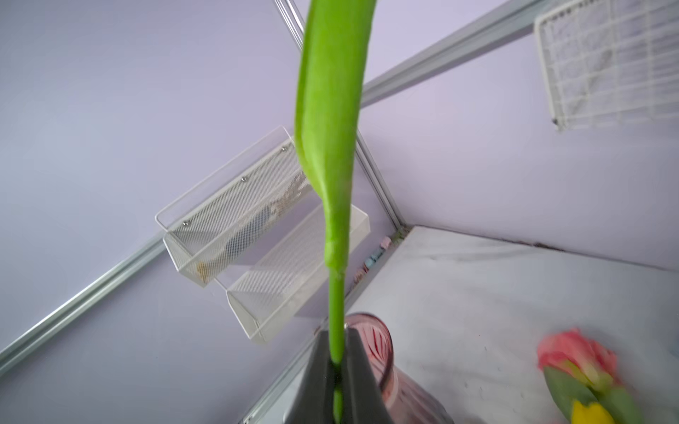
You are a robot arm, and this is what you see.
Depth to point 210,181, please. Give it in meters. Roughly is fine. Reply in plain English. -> Somewhere near 0.51 m.
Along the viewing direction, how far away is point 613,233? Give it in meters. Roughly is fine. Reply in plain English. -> The depth is 0.36 m.
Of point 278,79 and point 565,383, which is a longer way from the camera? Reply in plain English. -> Probably point 278,79.
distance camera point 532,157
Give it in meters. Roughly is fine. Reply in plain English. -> It's about 0.38 m away.
